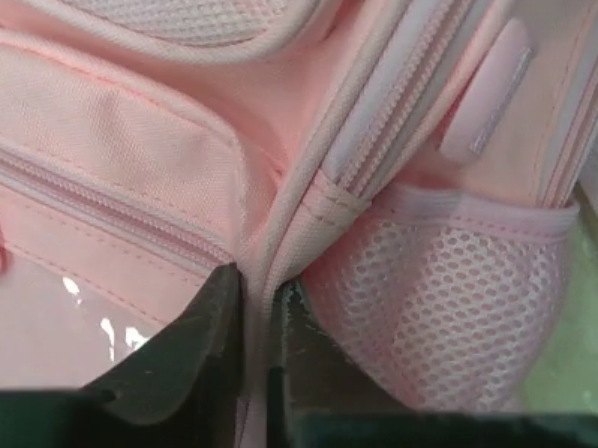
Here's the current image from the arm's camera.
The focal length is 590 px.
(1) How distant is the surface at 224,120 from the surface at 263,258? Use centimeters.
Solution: 3.6 cm
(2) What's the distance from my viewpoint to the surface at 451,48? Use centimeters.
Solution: 11.7 cm
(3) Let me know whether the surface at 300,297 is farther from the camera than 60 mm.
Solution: Yes
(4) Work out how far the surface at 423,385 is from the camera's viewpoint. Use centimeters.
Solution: 14.7 cm
